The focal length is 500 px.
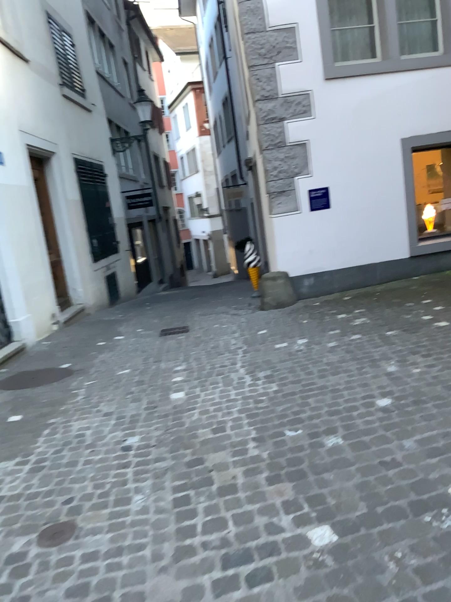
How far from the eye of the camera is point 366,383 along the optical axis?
3.25 m

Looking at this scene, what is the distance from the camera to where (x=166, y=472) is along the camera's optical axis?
2561 mm

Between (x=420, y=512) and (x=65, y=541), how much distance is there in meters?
1.44

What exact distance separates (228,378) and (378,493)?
6.51 ft

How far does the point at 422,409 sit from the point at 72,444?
2065 mm

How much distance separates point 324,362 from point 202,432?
130 centimetres

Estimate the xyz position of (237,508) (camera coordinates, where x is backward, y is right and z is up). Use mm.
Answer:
(-2139, 55, -913)

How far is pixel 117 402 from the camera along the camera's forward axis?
3.79 metres

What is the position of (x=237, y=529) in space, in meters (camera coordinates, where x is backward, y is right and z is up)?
(-2.00, 0.05, -0.94)

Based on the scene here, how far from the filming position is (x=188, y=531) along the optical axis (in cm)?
205

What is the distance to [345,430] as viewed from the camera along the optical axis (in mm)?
2652

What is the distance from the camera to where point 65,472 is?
272 centimetres

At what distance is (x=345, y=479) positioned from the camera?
7.19ft

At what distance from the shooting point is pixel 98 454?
290 cm

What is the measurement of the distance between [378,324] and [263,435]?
7.41 ft

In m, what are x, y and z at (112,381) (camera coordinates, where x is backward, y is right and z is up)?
(-4.37, -0.98, -0.76)

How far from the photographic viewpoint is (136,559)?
1.92 m
